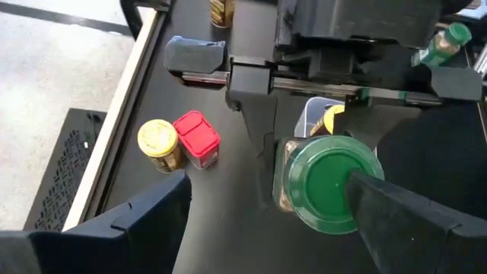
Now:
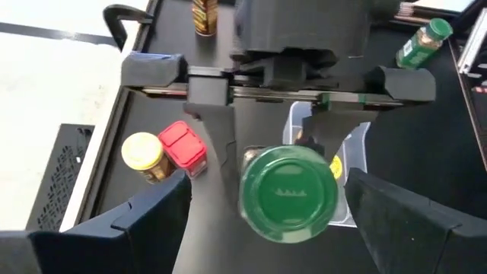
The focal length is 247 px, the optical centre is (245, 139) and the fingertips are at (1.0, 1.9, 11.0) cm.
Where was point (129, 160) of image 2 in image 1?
[145, 146]
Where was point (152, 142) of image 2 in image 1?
[168, 130]
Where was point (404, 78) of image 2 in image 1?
[451, 76]
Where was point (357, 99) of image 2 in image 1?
[397, 96]
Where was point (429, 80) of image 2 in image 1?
[476, 79]
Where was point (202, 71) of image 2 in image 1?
[244, 59]
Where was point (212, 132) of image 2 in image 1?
[251, 121]
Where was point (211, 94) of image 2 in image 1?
[254, 84]
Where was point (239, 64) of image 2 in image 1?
[281, 54]
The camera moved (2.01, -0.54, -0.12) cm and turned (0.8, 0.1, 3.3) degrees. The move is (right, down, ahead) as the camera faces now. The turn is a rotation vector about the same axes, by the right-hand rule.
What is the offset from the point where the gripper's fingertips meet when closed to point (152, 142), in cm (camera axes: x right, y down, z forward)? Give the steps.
Match in image 1: (168, 130)
Lens distortion: small
Corrected for the turn = (168, 130) rotated by (-0.8, -0.1, -3.3) degrees = (167, 138)
Parallax in x = 167 - 152 = 15 px
Pixels from centre = 167 - 245 = -78 px
Depth = (focal length * move right - pixels from centre * move ahead) / parallax = (247 * 2.01 - (-78) * (-0.12)) / 15 = (496.47 - 9.36) / 15 = 487.11 / 15 = 32.5 cm
Right of the camera = (x - centre x) * depth / focal length = (152 - 245) * 32.5 / 247 = -12.2 cm
Down from the camera = (y - centre y) * depth / focal length = (142 - 139) * 32.5 / 247 = 0.4 cm
From the fingertips = (right, down, depth) - fingertips = (-12.2, 0.4, 32.5) - (1.0, 1.9, 11.0) = (-13.2, -1.5, 21.5) cm
Is that point where the fingertips would close? no
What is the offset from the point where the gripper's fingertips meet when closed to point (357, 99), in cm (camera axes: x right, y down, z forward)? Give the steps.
Match in image 1: (397, 96)
Lens distortion: small
Corrected for the turn = (397, 96) rotated by (-0.8, -0.1, -3.3) degrees = (393, 91)
Parallax in x = 393 - 357 = 36 px
Pixels from centre = 393 - 245 = 148 px
Depth = (focal length * move right - pixels from centre * move ahead) / parallax = (247 * 2.01 - 148 * (-0.12)) / 36 = (496.47 - (-17.76)) / 36 = 514.23 / 36 = 14.3 cm
Right of the camera = (x - centre x) * depth / focal length = (357 - 245) * 14.3 / 247 = 6.5 cm
Down from the camera = (y - centre y) * depth / focal length = (99 - 139) * 14.3 / 247 = -2.3 cm
From the fingertips = (right, down, depth) - fingertips = (6.5, -2.3, 14.3) - (1.0, 1.9, 11.0) = (5.5, -4.2, 3.3) cm
Is that point where the fingertips would close? no
